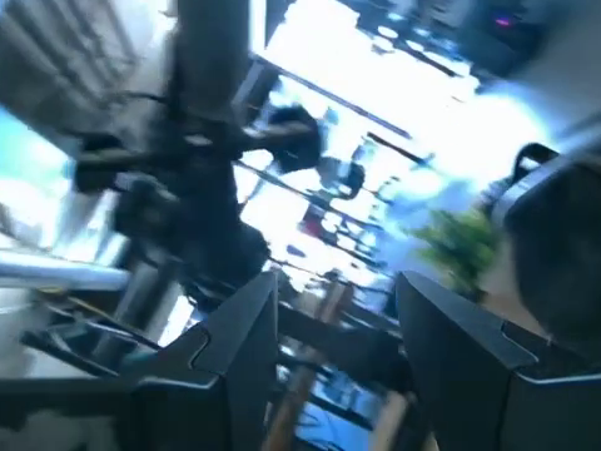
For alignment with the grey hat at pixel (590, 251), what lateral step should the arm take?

right: 234 mm

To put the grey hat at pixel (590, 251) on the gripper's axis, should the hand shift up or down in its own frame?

down

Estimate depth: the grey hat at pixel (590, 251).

349 mm

